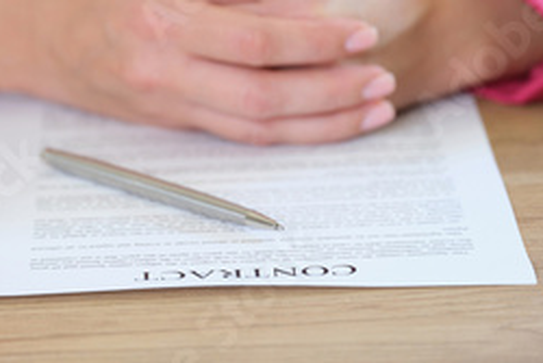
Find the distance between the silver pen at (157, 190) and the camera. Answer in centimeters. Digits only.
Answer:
61.4
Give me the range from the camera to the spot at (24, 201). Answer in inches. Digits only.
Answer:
24.4
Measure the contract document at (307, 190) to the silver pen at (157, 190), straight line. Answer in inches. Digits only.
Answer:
2.4
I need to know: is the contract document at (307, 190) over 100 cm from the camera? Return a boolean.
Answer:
False
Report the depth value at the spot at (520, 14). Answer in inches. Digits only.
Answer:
26.5
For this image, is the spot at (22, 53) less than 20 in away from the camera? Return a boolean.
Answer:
False
